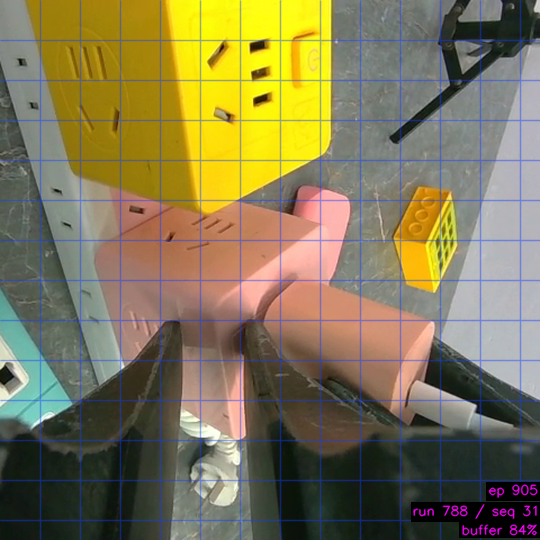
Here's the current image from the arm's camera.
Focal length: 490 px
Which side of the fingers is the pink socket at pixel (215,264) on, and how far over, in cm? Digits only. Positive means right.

+0.2

